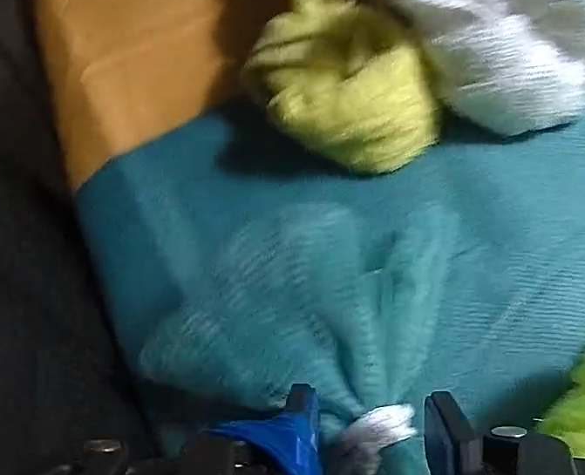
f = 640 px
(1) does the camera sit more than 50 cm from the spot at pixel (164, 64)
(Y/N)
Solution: N.
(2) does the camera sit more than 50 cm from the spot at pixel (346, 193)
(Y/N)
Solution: N.
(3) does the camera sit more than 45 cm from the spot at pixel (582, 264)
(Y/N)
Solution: N.
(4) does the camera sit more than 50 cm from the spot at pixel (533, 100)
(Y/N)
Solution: N.
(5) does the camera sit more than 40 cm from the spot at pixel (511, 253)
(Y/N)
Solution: N.
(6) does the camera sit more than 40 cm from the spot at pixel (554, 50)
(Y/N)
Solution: N.
